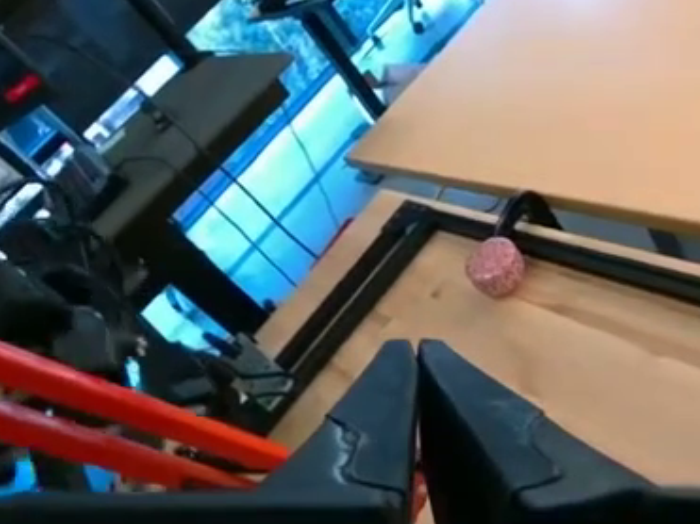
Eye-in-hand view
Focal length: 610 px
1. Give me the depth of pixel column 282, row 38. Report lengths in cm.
343.3 centimeters
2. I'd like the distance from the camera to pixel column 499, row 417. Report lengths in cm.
7.4 centimeters
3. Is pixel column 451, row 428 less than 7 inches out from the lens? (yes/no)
yes
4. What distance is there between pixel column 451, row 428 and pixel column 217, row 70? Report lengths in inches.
51.8 inches
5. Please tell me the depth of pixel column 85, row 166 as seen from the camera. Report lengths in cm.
116.2 centimeters
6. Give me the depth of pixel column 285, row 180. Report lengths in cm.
327.8 centimeters
